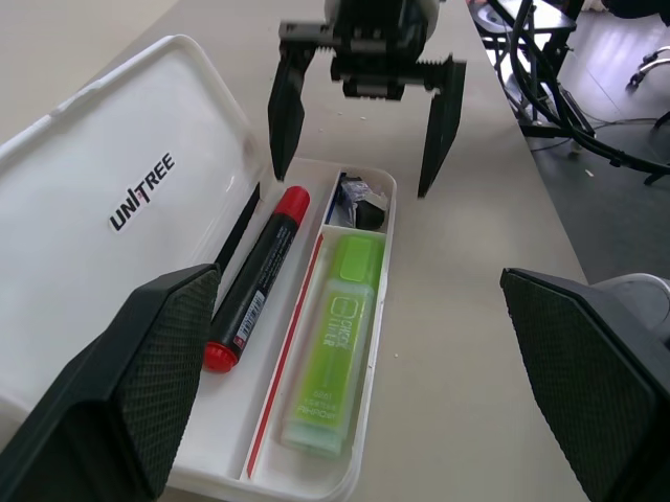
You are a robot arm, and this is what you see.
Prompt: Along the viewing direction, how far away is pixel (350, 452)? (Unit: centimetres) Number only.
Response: 15.7

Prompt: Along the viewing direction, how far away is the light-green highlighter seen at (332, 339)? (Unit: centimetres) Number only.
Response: 19.1

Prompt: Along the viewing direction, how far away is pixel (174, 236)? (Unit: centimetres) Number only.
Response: 19.8

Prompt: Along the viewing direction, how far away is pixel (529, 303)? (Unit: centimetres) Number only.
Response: 9.0

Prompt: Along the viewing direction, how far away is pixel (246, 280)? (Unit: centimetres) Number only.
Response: 20.2

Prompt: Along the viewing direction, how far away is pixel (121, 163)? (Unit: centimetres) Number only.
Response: 17.3

